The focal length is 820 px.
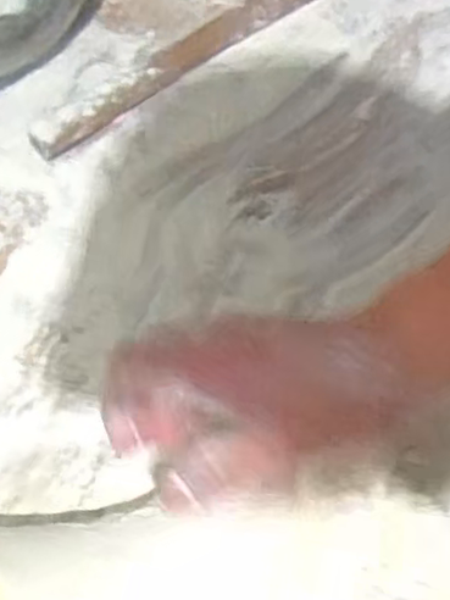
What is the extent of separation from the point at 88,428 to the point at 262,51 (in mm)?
263

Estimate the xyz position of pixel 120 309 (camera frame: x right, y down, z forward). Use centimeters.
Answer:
(-6.0, 0.5, 46.4)

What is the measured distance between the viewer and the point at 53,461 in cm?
43.6

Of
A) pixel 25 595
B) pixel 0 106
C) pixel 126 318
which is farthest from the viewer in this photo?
pixel 0 106

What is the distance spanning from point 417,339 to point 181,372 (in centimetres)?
9.5

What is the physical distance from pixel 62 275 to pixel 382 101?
0.235 metres

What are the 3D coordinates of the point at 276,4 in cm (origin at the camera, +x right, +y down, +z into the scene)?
(3.3, -19.1, 52.8)

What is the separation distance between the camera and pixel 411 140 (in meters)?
0.525

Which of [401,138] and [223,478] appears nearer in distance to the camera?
[223,478]

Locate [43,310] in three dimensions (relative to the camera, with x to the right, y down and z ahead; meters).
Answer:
(-0.103, 0.006, 0.462)

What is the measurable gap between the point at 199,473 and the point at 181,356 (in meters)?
0.047

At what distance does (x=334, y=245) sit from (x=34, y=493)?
221 mm

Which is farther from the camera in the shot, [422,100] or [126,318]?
[422,100]

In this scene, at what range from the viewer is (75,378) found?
1.483 ft

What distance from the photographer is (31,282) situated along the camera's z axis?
0.468 m

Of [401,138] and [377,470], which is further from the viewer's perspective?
[401,138]

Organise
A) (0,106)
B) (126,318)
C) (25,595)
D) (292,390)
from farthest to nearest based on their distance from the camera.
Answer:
1. (0,106)
2. (126,318)
3. (25,595)
4. (292,390)

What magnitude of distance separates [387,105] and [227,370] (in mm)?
278

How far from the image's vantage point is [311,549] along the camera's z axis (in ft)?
1.126

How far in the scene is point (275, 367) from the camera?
31.8 cm

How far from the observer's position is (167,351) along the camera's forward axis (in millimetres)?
340

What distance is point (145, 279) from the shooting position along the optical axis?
1.540 ft

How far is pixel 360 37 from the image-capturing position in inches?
21.46
